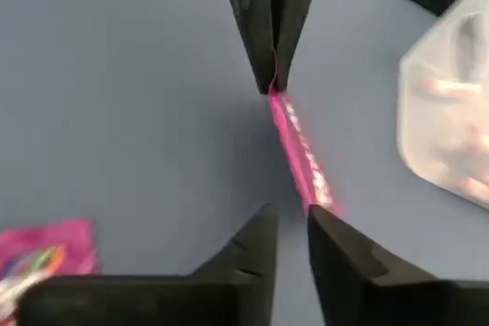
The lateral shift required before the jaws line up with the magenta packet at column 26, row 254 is 4 inches left.
